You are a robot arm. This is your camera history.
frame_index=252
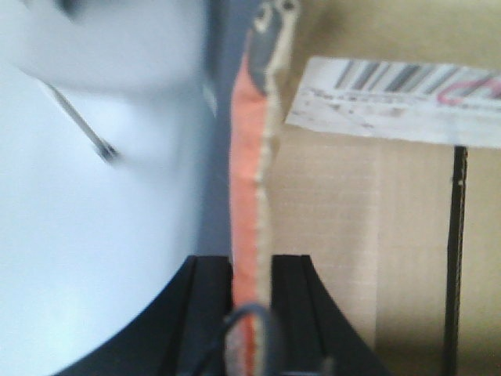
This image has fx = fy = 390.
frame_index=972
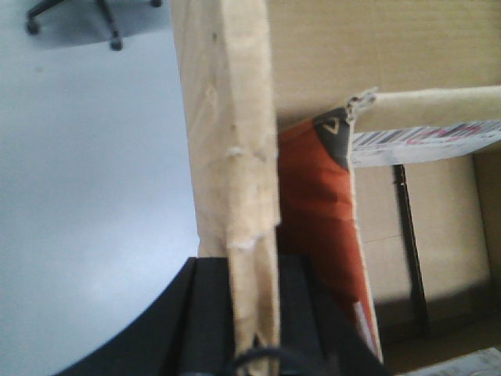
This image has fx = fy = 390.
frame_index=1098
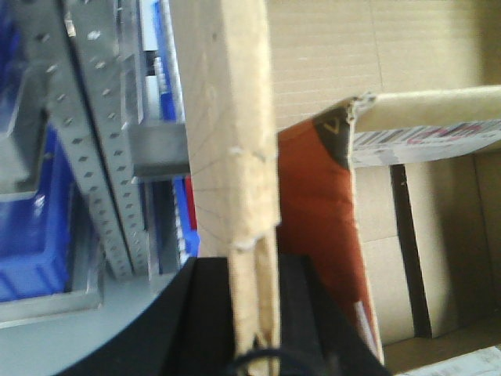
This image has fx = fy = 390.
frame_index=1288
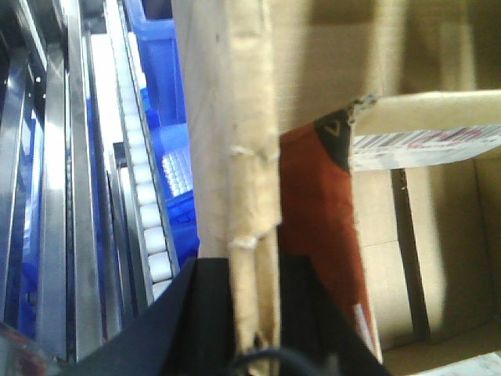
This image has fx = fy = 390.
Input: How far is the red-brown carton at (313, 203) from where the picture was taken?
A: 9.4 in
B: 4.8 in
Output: B
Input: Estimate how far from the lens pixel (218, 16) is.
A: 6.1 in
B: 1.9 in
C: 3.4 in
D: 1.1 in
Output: C
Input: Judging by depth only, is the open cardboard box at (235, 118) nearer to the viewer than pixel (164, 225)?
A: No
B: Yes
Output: B
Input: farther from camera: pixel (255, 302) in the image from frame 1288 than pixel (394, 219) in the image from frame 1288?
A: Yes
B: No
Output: B
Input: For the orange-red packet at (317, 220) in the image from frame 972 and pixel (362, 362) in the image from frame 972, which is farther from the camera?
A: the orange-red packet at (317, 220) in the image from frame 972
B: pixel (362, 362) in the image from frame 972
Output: A
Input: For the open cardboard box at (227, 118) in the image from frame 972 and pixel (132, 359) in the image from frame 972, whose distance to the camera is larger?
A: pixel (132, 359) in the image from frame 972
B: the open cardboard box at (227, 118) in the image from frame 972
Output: B
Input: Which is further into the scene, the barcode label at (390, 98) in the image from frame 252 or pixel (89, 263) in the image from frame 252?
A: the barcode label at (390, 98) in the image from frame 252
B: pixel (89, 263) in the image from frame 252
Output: B
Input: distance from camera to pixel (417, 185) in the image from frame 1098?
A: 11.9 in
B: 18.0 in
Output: A
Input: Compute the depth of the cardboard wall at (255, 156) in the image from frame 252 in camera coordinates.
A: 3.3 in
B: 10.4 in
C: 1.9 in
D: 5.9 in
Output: A
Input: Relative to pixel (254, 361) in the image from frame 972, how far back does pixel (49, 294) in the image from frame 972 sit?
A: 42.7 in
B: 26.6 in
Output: A
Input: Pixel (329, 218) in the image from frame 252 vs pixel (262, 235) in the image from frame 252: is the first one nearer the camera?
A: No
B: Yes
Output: A
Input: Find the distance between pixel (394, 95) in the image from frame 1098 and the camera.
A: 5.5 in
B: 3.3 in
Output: A
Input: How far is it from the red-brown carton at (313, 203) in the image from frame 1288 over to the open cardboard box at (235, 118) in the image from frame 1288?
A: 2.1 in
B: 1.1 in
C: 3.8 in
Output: A
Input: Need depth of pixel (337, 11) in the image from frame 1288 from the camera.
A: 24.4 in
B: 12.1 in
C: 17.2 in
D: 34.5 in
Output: B
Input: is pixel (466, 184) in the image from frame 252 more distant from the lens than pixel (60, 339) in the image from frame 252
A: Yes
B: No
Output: B
